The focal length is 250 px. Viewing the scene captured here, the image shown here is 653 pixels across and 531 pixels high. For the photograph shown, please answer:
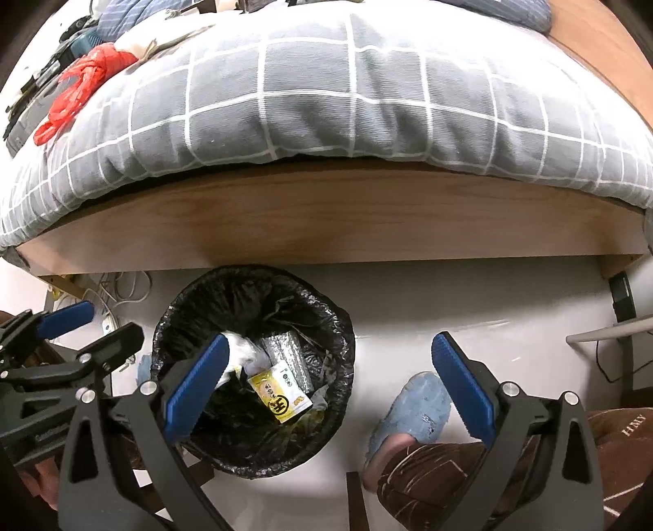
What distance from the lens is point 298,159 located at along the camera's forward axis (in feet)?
0.57

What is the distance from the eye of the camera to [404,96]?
11.1 cm

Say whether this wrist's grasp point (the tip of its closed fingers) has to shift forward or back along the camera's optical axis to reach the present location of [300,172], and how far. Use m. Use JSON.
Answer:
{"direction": "forward", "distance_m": 0.047}

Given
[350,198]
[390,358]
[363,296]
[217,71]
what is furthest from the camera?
[363,296]

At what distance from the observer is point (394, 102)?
113 millimetres

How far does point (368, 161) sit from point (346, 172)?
18 millimetres

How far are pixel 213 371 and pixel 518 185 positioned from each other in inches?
10.42

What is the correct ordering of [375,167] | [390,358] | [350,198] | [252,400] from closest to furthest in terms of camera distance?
[375,167], [350,198], [252,400], [390,358]

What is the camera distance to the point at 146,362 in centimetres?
48.4

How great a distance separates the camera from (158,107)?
10.5 cm

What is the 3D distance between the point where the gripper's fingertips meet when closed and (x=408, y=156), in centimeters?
11.4

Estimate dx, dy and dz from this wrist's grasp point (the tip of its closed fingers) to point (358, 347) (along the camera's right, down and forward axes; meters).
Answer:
(0.055, 0.140, 0.394)

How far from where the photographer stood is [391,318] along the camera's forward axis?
0.55 meters

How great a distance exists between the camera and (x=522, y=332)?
1.683 ft

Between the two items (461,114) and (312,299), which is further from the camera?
(312,299)

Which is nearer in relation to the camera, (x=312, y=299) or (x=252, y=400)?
(x=312, y=299)

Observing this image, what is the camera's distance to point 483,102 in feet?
0.36

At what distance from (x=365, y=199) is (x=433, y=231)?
9.7cm

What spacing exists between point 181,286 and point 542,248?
0.81 metres

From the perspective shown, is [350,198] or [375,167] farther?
[350,198]

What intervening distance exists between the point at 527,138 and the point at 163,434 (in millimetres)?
234

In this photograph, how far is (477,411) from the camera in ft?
0.21

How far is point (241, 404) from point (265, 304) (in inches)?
7.99

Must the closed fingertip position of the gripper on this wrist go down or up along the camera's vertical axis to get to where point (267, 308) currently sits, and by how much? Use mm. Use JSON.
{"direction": "down", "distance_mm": 33}

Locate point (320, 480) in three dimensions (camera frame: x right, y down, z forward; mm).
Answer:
(-28, 483, 416)

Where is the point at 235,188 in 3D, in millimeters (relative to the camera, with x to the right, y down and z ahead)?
(-80, -63, 189)

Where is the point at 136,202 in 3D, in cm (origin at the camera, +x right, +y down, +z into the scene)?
(-19.2, -6.2, 18.4)
